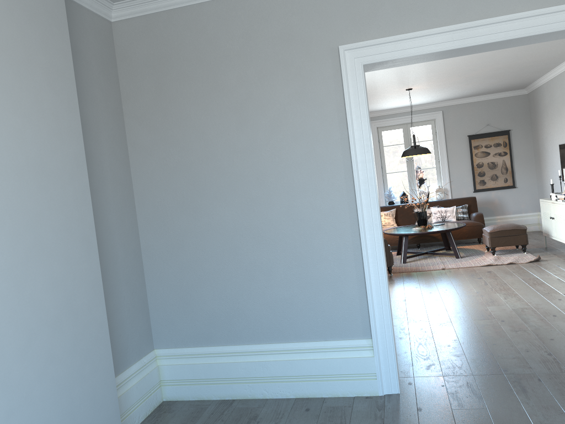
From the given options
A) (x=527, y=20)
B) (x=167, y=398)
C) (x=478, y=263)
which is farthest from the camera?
(x=478, y=263)

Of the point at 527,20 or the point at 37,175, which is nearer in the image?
the point at 37,175

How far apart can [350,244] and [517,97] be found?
7.92m

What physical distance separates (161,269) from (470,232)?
6.56 meters

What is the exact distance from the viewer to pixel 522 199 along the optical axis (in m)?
9.55

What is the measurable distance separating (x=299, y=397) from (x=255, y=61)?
2206 millimetres

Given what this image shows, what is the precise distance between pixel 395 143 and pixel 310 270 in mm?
7400

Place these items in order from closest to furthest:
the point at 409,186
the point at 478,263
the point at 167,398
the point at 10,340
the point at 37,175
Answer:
the point at 10,340
the point at 37,175
the point at 167,398
the point at 478,263
the point at 409,186

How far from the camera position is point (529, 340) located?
3723 millimetres

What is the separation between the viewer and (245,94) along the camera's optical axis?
3.20 m

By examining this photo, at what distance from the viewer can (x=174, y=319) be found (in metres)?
3.41

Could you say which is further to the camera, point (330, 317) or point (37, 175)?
point (330, 317)

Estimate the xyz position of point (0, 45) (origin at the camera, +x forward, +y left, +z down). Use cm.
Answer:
(198, 114, -66)

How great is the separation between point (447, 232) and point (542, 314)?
10.8 feet

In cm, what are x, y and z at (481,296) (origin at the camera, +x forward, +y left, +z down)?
(516, -210, 93)

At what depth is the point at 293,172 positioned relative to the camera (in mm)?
3162

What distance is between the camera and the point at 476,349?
3685mm

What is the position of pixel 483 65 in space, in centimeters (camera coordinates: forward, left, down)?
(676, -278, -197)

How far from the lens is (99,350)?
2.40 metres

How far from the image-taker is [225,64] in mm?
3219

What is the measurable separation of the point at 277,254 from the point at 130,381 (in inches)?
48.3

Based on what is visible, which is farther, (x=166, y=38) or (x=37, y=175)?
(x=166, y=38)

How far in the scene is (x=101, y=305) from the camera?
245 cm
